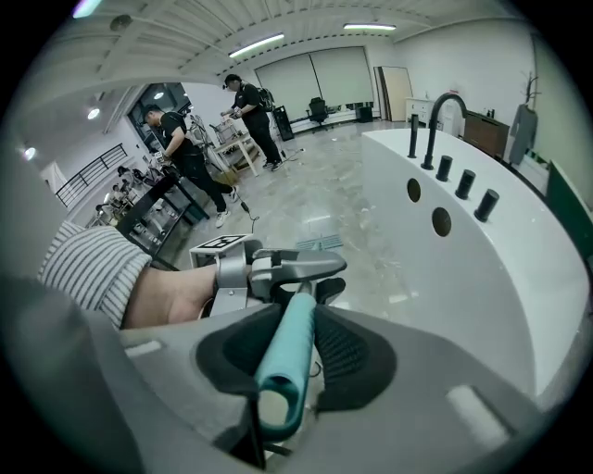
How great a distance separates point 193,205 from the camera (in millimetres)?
1701

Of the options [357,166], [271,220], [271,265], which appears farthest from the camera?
[357,166]

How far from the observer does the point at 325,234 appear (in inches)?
42.36

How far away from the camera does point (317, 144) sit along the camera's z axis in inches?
107.31

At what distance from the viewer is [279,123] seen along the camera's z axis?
3.573m

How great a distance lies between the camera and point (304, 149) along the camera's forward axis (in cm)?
269.1

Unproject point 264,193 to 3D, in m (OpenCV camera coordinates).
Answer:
(-0.448, -0.579, 1.844)

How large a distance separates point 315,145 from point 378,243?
268.9 centimetres

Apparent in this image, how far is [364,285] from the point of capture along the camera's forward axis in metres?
0.746

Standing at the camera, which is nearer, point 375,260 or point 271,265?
point 271,265

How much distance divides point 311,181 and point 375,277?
1.340 meters

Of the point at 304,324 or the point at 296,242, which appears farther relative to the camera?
the point at 296,242

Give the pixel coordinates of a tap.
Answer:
[435, 115]

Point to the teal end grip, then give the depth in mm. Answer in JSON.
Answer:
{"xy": [291, 324], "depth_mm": 97}

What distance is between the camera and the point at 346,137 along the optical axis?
8.705ft

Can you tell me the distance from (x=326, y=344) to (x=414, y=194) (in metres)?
0.693

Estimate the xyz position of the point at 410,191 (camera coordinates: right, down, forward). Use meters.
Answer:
(0.514, -0.204, 0.515)

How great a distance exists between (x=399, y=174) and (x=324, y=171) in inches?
52.31

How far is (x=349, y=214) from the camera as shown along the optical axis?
44.81 inches
